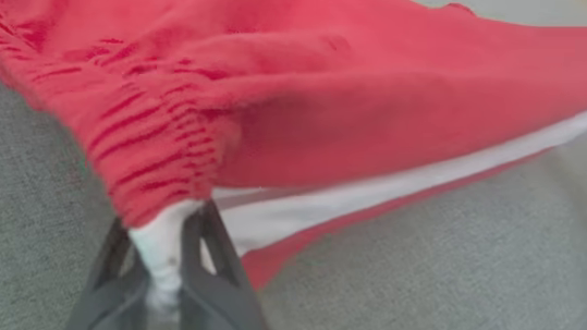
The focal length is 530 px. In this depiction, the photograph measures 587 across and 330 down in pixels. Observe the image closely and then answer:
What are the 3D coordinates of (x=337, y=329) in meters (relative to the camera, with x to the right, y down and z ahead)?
(0.015, 0.057, 0.190)

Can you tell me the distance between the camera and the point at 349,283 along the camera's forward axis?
204 millimetres

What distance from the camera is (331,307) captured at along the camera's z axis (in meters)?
0.193

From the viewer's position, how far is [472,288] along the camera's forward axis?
24.0 centimetres

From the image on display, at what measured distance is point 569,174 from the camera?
1.101ft

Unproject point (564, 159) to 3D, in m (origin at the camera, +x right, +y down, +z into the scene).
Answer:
(0.150, -0.002, 0.343)

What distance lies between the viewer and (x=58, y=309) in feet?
0.456

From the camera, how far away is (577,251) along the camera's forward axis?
298 mm

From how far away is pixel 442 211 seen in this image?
25.7 centimetres

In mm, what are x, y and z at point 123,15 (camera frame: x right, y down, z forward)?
(-60, -54, 184)

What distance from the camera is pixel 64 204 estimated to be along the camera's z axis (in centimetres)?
15.9

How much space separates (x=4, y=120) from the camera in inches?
6.52
